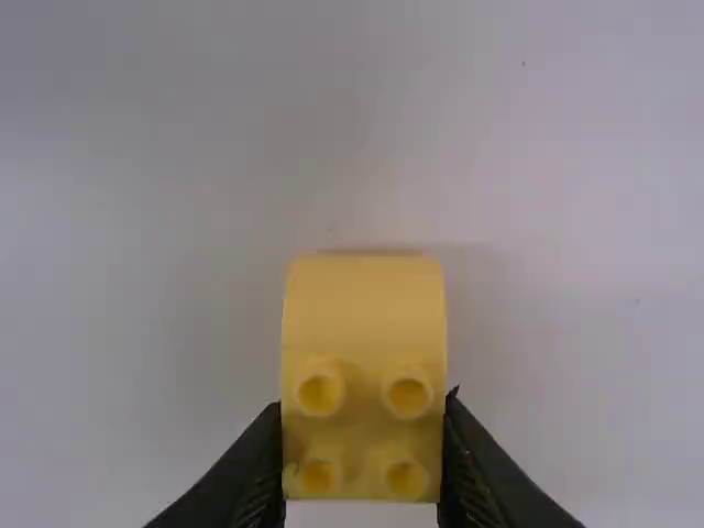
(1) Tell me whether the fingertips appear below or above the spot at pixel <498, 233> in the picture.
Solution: Below
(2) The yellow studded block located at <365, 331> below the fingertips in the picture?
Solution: No
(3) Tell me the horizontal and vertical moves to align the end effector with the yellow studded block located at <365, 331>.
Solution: Right 0 mm, up 25 mm
